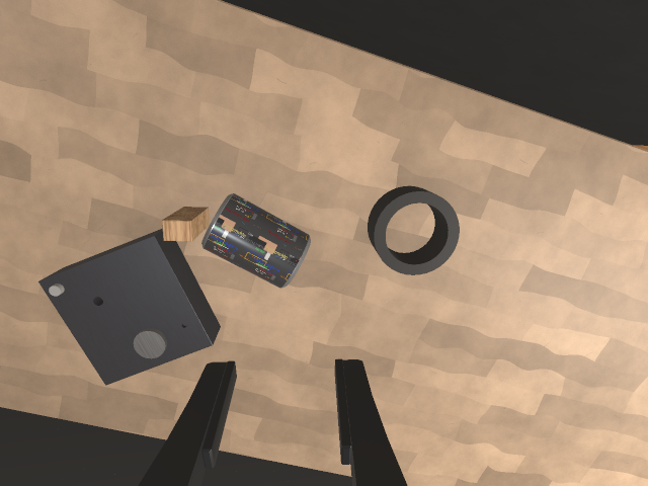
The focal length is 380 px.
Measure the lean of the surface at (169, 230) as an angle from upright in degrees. Around 90 degrees.
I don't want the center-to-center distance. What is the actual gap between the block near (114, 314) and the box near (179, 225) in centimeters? Around 2 cm.
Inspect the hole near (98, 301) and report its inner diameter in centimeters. Around 1 cm.
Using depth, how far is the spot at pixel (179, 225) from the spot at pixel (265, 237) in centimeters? Around 9 cm.
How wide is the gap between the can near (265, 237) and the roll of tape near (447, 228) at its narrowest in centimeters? Around 8 cm.
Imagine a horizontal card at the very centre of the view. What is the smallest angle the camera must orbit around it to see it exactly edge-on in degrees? Around 74 degrees.
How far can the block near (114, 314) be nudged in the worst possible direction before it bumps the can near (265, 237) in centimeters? Around 4 cm.
